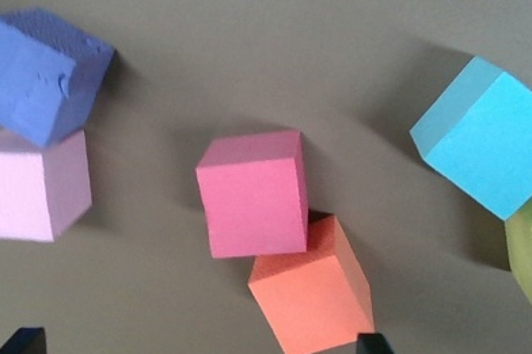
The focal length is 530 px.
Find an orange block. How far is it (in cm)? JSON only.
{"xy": [314, 297], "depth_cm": 32.6}
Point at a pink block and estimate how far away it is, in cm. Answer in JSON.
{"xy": [250, 175], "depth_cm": 30.6}
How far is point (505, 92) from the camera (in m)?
0.269
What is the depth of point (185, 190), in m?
0.384
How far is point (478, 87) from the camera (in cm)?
28.4
